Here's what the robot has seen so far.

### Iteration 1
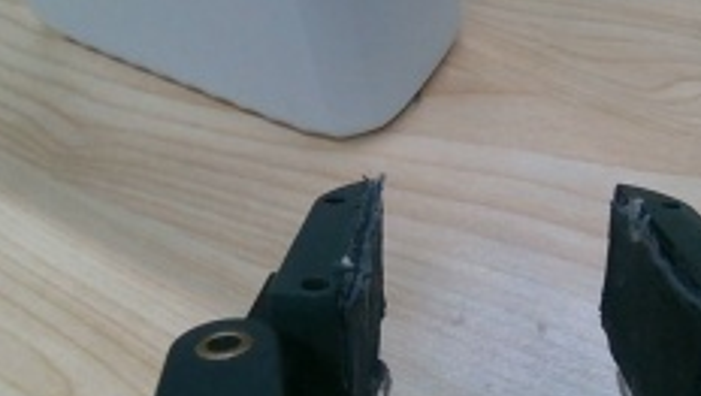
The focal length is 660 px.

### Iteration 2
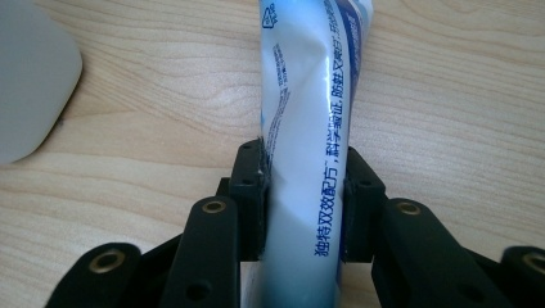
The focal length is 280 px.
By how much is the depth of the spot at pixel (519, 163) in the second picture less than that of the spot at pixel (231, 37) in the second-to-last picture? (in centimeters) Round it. 7 cm.

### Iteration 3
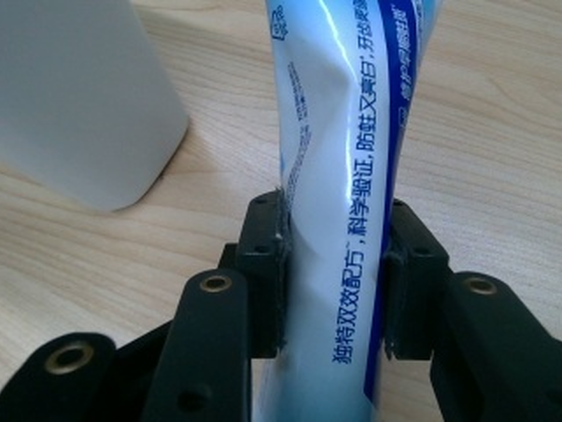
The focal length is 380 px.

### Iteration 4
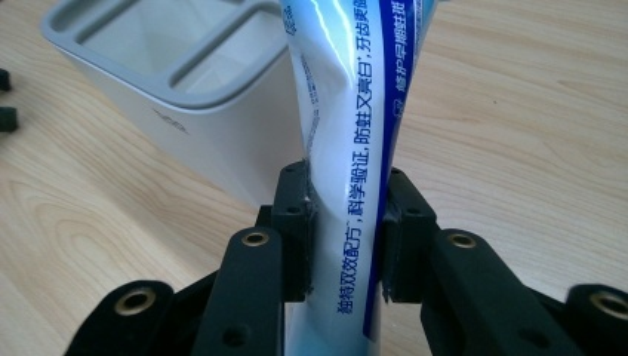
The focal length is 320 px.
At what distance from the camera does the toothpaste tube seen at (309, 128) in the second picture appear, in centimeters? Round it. Approximately 7 cm.
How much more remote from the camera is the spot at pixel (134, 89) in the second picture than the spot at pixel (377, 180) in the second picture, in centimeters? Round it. Approximately 6 cm.
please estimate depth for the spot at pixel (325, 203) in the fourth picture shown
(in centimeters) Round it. Approximately 8 cm.
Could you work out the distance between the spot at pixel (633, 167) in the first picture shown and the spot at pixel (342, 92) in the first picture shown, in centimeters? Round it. Approximately 8 cm.
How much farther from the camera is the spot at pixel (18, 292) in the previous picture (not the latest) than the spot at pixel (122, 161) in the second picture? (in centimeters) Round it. 5 cm.
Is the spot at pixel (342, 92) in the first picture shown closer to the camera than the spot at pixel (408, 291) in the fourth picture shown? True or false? False.
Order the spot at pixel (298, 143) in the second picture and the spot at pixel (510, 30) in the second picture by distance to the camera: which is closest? The spot at pixel (298, 143) in the second picture.
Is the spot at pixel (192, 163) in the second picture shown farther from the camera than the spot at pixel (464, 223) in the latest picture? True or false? False.
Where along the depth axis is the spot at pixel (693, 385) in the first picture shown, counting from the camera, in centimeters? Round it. Approximately 7 cm.
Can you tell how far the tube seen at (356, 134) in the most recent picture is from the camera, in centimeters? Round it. Approximately 7 cm.
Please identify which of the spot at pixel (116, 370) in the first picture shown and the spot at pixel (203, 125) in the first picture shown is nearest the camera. The spot at pixel (116, 370) in the first picture shown.
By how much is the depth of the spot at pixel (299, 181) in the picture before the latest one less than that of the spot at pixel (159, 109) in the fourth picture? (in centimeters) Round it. 7 cm.
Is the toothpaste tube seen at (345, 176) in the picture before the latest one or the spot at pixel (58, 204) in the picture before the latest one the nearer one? The toothpaste tube seen at (345, 176) in the picture before the latest one.
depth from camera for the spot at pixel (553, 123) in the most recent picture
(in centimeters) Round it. Approximately 23 cm.
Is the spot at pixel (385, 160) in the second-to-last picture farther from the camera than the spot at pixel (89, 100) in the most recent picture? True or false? False.
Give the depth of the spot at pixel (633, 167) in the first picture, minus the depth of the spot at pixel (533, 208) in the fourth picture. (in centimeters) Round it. -3 cm.
